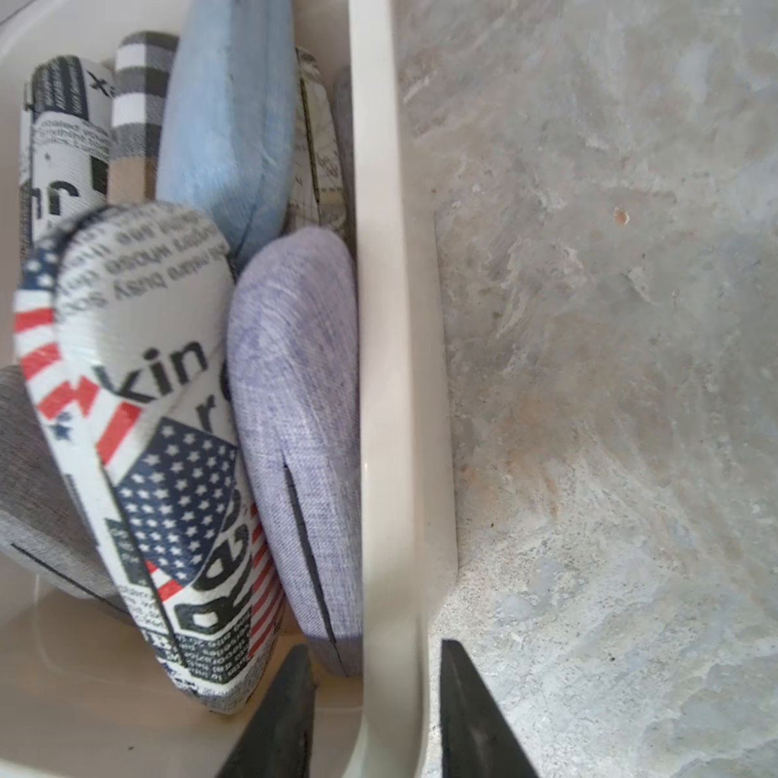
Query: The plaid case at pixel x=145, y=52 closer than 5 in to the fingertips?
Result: no
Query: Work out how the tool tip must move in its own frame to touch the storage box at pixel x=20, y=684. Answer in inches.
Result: left by 5.3 in; down by 2.8 in; forward by 1.6 in
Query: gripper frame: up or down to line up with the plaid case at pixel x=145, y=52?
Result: up
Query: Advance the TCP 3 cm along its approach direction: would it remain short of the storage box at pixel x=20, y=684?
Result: yes
